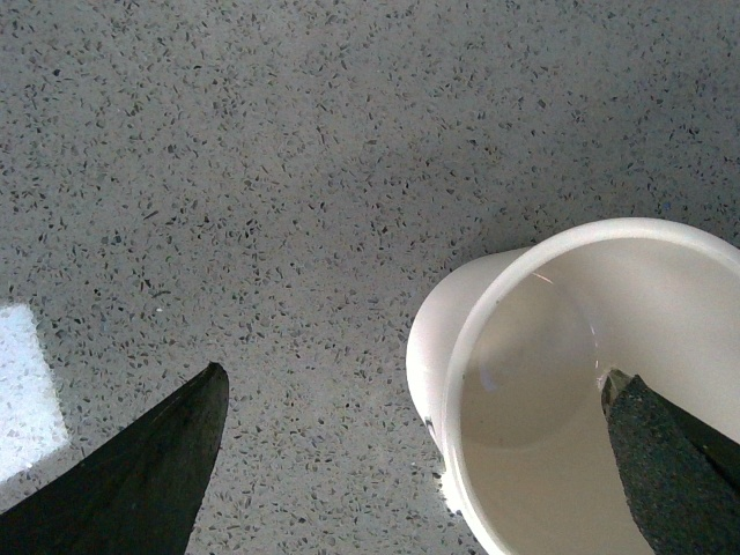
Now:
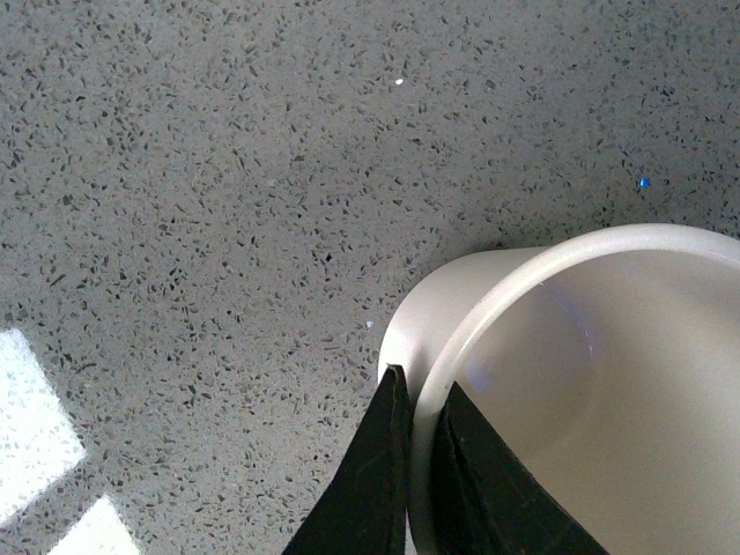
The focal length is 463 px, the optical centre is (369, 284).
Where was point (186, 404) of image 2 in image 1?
[244, 338]
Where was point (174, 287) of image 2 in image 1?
[249, 235]
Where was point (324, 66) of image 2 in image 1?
[403, 69]
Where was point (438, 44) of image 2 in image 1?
[502, 64]
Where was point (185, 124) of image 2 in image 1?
[281, 100]
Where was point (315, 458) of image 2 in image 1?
[348, 404]
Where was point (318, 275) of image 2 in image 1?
[374, 243]
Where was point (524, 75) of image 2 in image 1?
[571, 100]
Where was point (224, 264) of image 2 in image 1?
[296, 221]
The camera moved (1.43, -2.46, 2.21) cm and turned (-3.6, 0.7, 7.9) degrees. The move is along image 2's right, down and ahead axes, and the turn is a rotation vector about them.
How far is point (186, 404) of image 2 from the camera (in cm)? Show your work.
Match in image 1: (244, 338)
Lens distortion: small
Corrected for the turn = (244, 338) rotated by (3.6, -0.7, -7.9) degrees = (245, 326)
Parallax in y = 326 - 404 = -78 px
Pixels from centre = 326 - 284 = 42 px
Depth = (focal length × move down - pixels from centre × move ahead) / parallax = (463 × (-2.46) - 42 × 2.21) / (-78) = (-1138.98 - 92.82) / (-78) = -1231.8 / (-78) = 15.8 cm
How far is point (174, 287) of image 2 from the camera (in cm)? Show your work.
Match in image 1: (249, 235)
Lens distortion: small
Corrected for the turn = (249, 235) rotated by (3.6, -0.7, -7.9) degrees = (234, 223)
Parallax in y = 223 - 287 = -64 px
Pixels from centre = 223 - 284 = -61 px
Depth = (focal length × move down - pixels from centre × move ahead) / parallax = (463 × (-2.46) - (-61) × 2.21) / (-64) = (-1138.98 - (-134.81)) / (-64) = -1004.17 / (-64) = 15.7 cm
